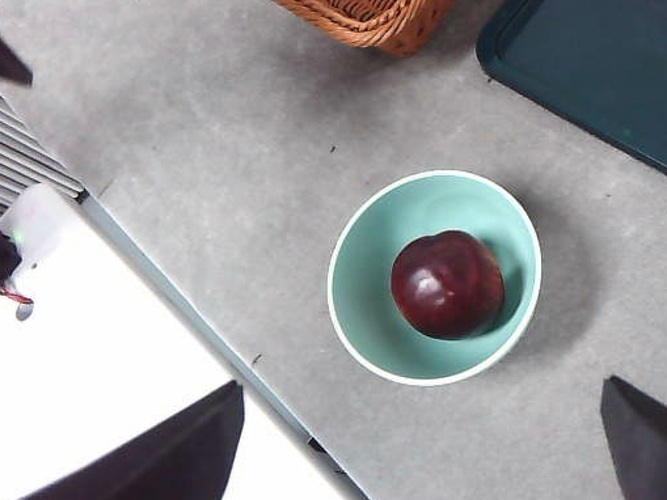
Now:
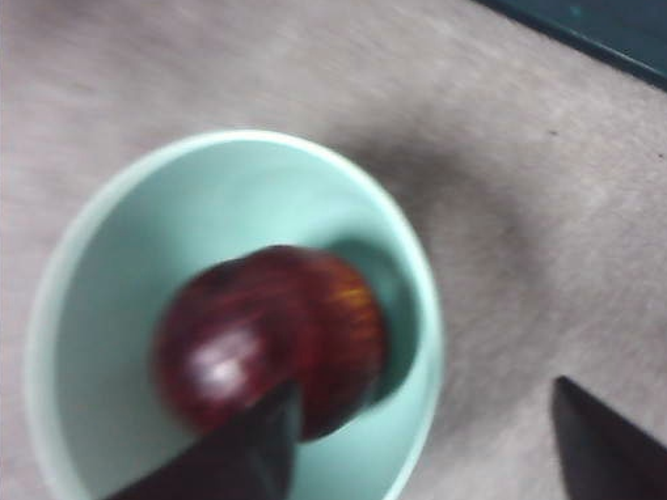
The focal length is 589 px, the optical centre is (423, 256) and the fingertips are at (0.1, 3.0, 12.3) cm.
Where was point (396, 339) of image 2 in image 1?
[509, 294]
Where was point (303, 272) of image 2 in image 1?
[470, 243]
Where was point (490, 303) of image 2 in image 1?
[563, 283]
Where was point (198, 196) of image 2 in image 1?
[410, 207]
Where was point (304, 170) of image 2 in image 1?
[472, 195]
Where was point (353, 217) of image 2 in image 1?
[492, 228]
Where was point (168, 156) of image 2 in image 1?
[395, 184]
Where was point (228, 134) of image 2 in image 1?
[431, 172]
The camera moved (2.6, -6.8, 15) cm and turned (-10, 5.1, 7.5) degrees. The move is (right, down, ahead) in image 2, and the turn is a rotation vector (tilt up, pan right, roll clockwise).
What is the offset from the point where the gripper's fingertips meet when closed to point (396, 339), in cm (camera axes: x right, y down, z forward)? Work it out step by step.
Same point in image 1: (509, 294)
Lens distortion: small
Corrected for the turn = (509, 294) rotated by (10, -5.1, -7.5) degrees = (454, 183)
Parallax in y = 183 - 339 = -156 px
Pixels from centre = 183 - 256 = -73 px
Depth = (focal length · move down - pixels from centre · move ahead) / parallax = (589 · (-6.8) - (-73) · 15) / (-156) = (-4005.2 - (-1095)) / (-156) = -2910.2 / (-156) = 18.7 cm
Right of the camera = (x - centre x) · depth / focal length = (396 - 423) · 18.7 / 589 = -0.9 cm
Down from the camera = (y - centre y) · depth / focal length = (339 - 256) · 18.7 / 589 = 2.6 cm
Offset = (right, down, depth) - fingertips = (-0.9, 2.6, 18.7) - (0.1, 3.0, 12.3) = (-1.0, -0.4, 6.4) cm
If I closed now, would that point be between the fingertips? no
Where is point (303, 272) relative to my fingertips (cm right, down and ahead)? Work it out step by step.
Same point in image 1: (470, 243)
Lens distortion: small
Corrected for the turn = (470, 243) rotated by (10, -5.1, -7.5) degrees = (409, 136)
Parallax in y = 136 - 272 = -136 px
Pixels from centre = 136 - 256 = -120 px
Depth = (focal length · move down - pixels from centre · move ahead) / parallax = (589 · (-6.8) - (-120) · 15) / (-136) = (-4005.2 - (-1800)) / (-136) = -2205.2 / (-136) = 16.2 cm
Right of the camera = (x - centre x) · depth / focal length = (303 - 423) · 16.2 / 589 = -3.3 cm
Down from the camera = (y - centre y) · depth / focal length = (272 - 256) · 16.2 / 589 = 0.4 cm
Offset = (right, down, depth) - fingertips = (-3.3, 0.4, 16.2) - (0.1, 3.0, 12.3) = (-3.4, -2.6, 3.9) cm
If I closed now, would that point be between the fingertips? no
